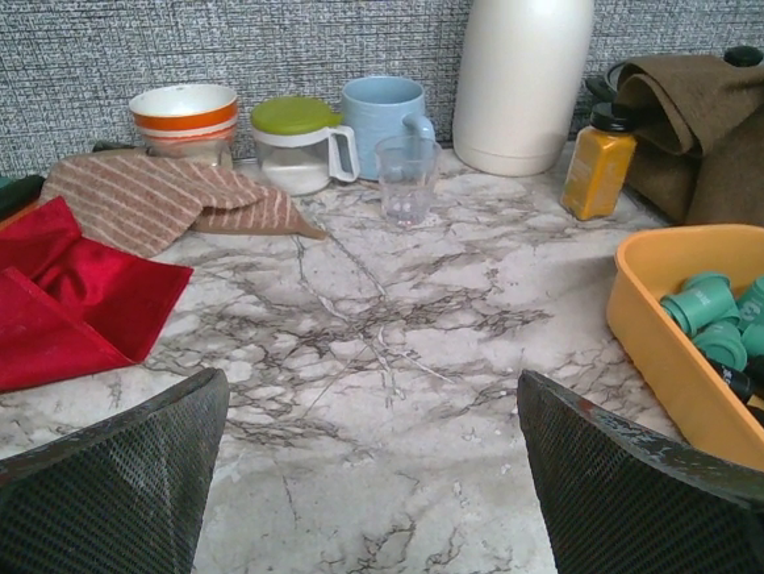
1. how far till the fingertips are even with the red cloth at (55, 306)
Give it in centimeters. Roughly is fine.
15cm.
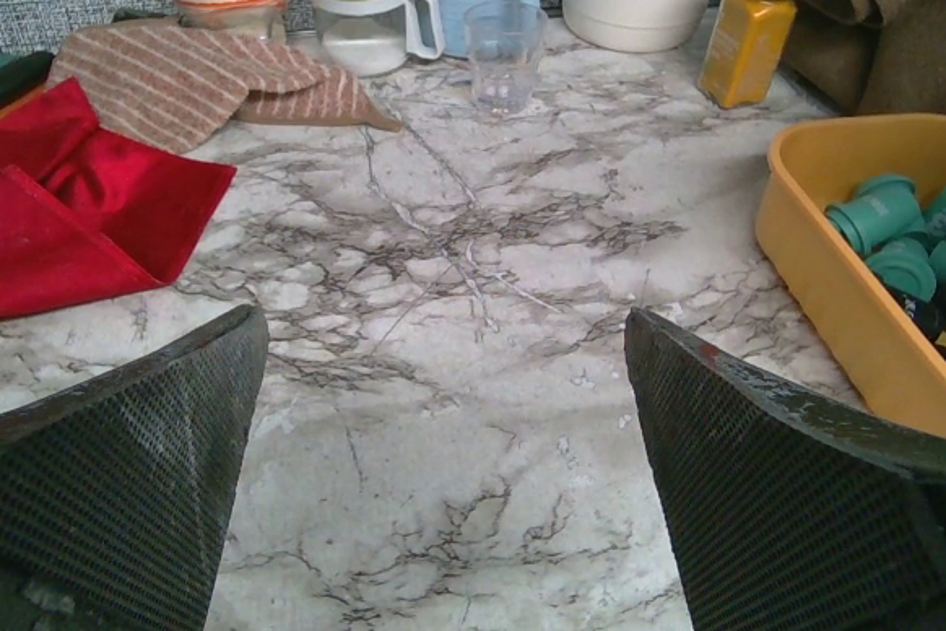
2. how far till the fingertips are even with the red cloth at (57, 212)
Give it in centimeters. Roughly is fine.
16cm.
